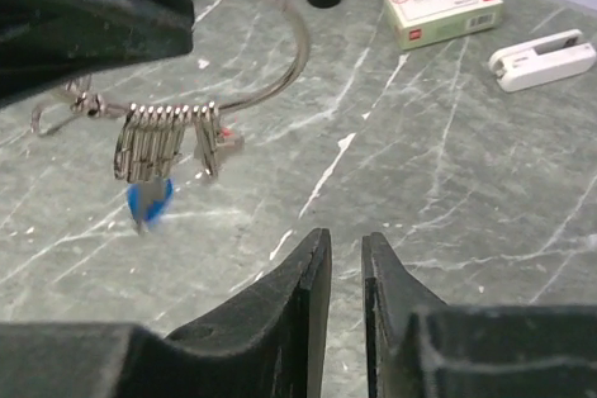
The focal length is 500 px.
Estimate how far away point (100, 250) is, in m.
0.408
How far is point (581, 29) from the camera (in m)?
0.546
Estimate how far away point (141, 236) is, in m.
0.415
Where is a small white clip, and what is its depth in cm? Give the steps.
Location: (529, 64)
Endpoints: (495, 73), (593, 46)
Span in the image = √((593 - 495)² + (73 - 46)²) = 102 px
Physical span ≈ 10.1 cm
Distance = focal length × physical span / span in the image = 500 × 10.1 / 102 = 49.5 cm
